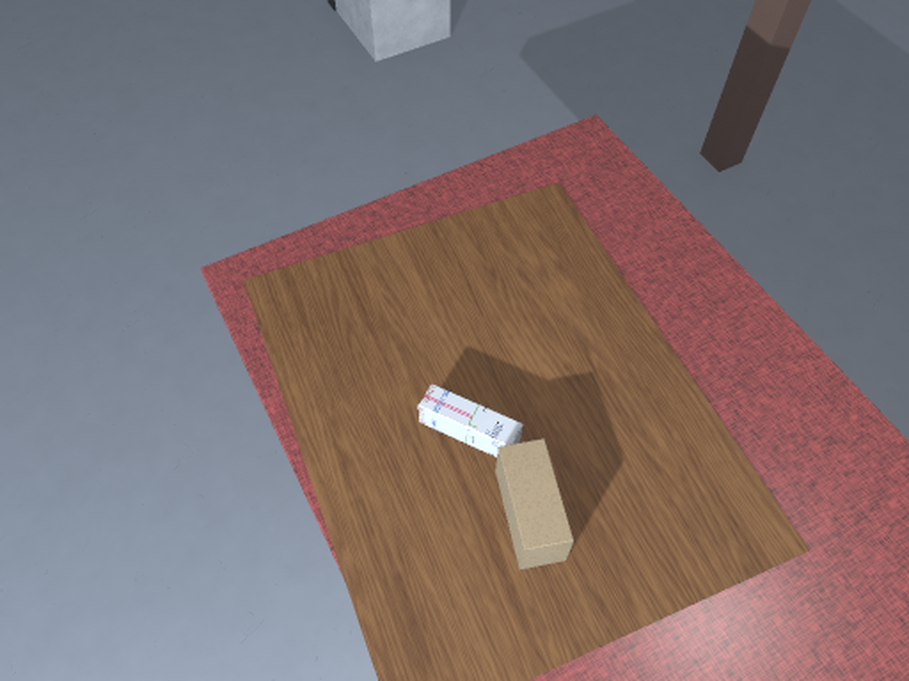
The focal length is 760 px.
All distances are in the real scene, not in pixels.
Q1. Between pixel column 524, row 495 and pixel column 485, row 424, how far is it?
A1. 4 inches

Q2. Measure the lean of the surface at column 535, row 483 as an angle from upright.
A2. 90 degrees

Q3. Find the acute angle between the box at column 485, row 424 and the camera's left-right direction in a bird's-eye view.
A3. 27 degrees

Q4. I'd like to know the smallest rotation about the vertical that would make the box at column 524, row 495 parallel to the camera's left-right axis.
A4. 79 degrees

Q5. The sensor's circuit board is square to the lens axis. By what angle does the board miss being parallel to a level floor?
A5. 33 degrees

